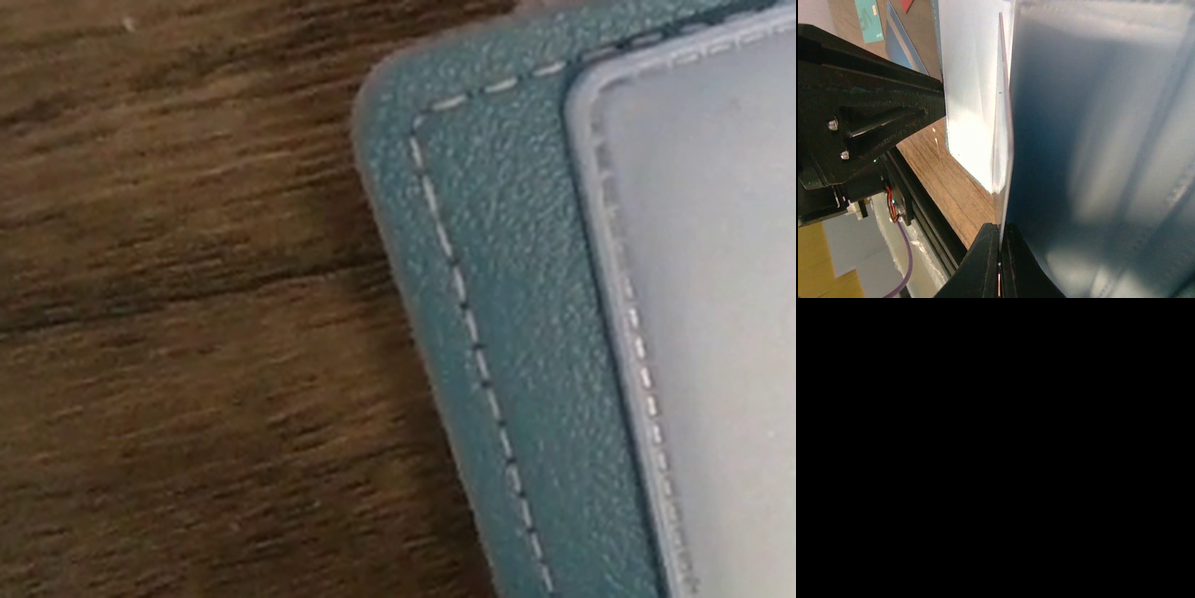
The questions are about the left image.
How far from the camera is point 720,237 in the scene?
77 millimetres

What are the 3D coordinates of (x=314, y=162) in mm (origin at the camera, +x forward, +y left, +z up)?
(76, 5, 9)

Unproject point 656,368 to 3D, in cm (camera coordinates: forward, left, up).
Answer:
(8.0, -1.9, -0.5)

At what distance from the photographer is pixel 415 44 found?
74mm

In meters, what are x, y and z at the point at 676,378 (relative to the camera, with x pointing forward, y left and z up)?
(0.080, -0.020, -0.006)

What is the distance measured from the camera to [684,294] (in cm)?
7.8

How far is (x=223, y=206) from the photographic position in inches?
2.99

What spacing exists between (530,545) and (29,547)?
0.035 metres

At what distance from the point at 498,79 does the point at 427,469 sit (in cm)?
2.8

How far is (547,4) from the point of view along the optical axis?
0.244ft

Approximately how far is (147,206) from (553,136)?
2.6 cm

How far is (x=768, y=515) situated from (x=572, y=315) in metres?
0.023

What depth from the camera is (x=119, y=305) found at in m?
0.077

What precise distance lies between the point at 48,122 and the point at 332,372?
0.077 feet

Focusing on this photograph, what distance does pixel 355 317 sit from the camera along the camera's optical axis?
79mm

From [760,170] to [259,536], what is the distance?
0.044 metres

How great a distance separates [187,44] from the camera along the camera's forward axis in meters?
0.073

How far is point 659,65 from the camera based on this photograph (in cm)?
7.4
